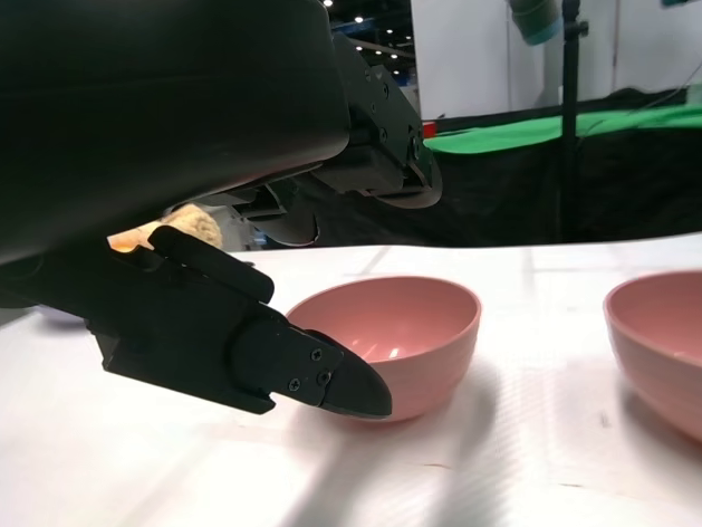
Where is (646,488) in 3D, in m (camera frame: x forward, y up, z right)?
(0.185, -0.096, 0.126)

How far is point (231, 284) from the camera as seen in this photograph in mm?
105

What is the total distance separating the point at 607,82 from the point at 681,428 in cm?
182.1

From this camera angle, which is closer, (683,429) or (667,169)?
(683,429)

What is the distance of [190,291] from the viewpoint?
0.093 metres

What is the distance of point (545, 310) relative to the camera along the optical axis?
365 millimetres

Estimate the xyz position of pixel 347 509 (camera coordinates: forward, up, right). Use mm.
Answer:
(198, -111, -1)

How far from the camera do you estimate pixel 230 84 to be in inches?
2.71

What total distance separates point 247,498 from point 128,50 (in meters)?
0.211

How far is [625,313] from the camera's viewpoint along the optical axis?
245 millimetres

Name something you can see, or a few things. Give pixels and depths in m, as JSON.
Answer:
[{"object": "green cloth", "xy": [520, 131], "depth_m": 0.867}]

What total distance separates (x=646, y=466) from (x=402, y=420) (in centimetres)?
12.0

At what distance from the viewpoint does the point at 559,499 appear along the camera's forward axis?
0.186 meters

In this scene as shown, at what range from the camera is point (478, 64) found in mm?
1891

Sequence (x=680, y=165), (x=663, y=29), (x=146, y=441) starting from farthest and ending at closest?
1. (x=663, y=29)
2. (x=680, y=165)
3. (x=146, y=441)

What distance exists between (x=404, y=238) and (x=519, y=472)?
73.6cm

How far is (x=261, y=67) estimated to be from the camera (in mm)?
73

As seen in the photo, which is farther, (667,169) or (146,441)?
(667,169)
